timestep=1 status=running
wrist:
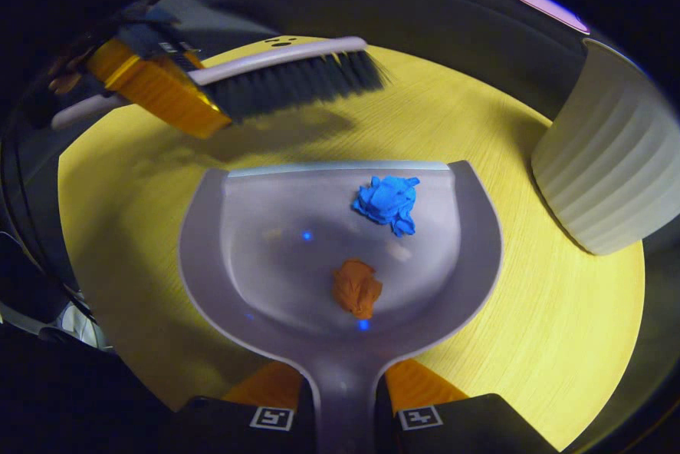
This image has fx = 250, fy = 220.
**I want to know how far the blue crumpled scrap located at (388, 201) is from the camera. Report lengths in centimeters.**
Around 15.9cm.

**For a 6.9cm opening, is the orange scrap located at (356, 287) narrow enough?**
Yes.

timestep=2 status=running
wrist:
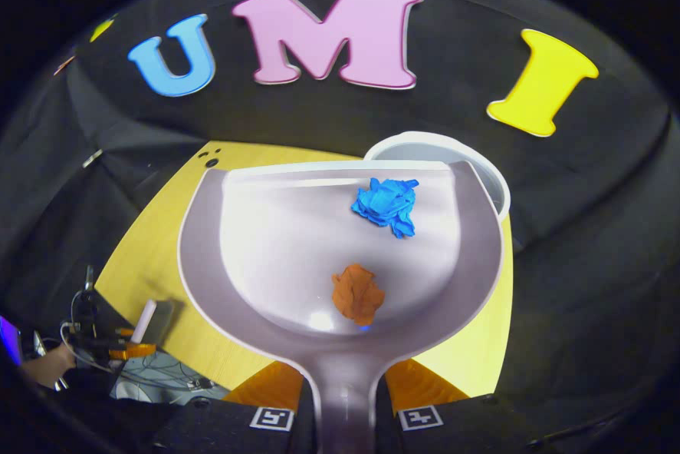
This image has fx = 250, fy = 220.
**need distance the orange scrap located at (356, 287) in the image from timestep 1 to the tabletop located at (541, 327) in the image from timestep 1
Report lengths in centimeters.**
Around 15.5cm.

